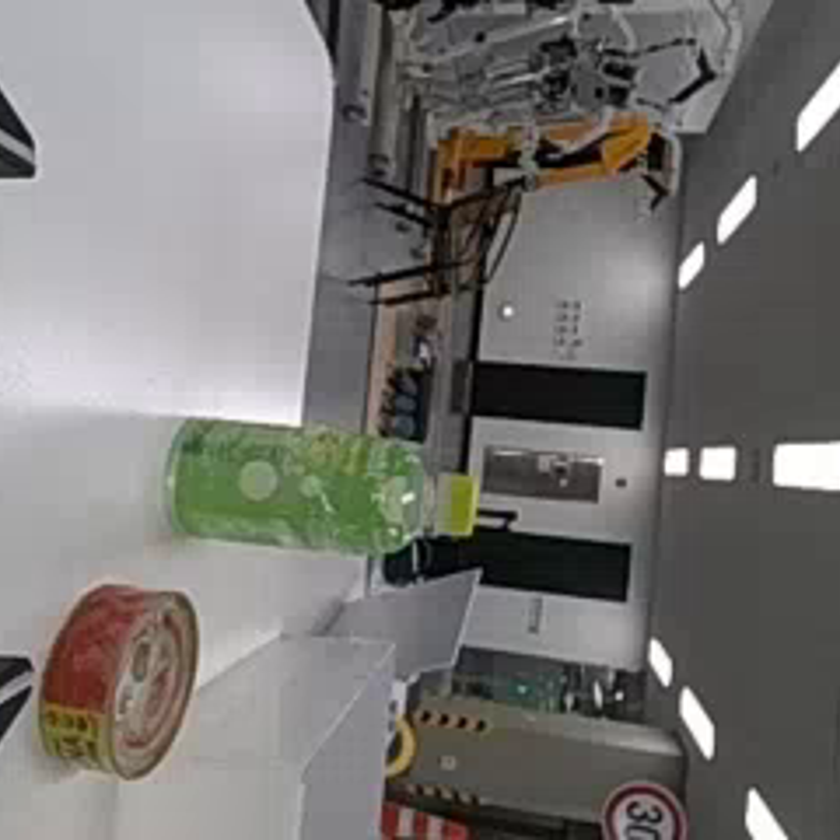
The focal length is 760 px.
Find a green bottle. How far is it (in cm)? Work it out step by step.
Position in the image: (271, 484)
Edges: (318, 546), (327, 428)
Apparent size = √((327 - 318)² + (546 - 428)²) = 118 px
Real size ≈ 5.9 cm
Depth = focal length × real size / apparent size = 760 × 5.9 / 118 = 38.0 cm
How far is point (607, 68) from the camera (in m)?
3.717
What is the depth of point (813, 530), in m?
4.726
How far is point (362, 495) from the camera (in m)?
0.357
